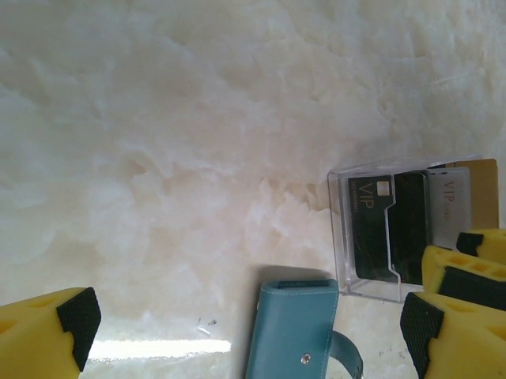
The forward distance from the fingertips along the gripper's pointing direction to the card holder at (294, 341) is 3 inches.
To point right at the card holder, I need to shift 1 inch to the right and 5 inches down.
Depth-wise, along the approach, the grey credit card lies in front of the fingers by 6 inches.
